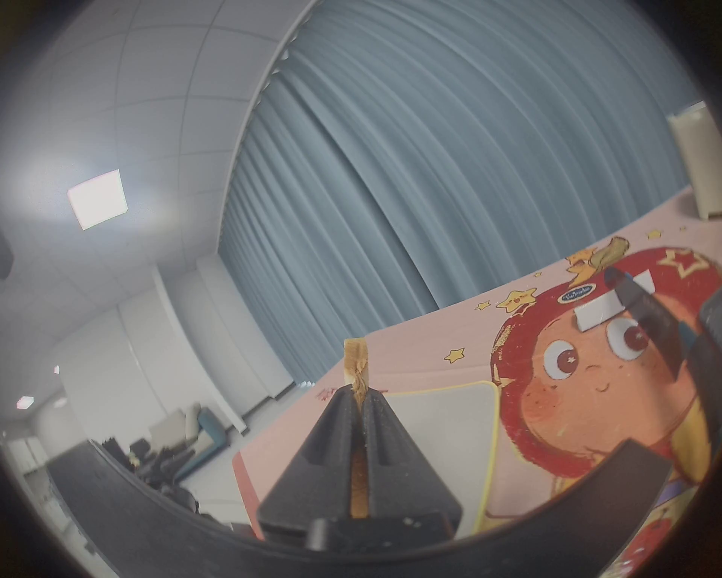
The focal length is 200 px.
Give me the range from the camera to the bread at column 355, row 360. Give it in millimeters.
I'd estimate 99 mm.
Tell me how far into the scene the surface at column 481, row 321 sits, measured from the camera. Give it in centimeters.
The depth is 33.0 cm.
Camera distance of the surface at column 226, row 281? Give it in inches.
121.7 in.
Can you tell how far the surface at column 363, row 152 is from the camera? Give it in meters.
That's 0.935 m.
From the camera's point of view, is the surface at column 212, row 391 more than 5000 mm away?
no
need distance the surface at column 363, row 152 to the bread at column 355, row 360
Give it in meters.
Looks like 1.146 m.
